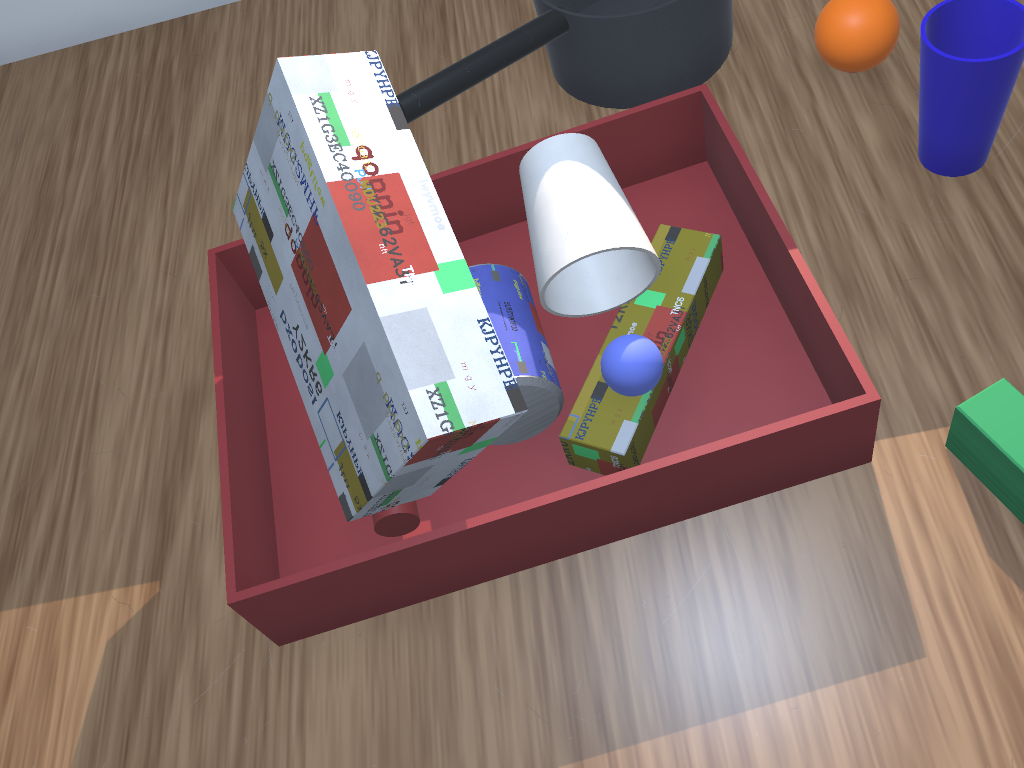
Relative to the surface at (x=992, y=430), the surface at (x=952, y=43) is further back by 13cm.
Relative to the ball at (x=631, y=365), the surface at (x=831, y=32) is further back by 17cm.
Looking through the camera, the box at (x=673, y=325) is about 67cm away.
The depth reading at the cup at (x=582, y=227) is 63cm.
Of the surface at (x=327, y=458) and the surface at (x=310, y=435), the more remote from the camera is the surface at (x=310, y=435).
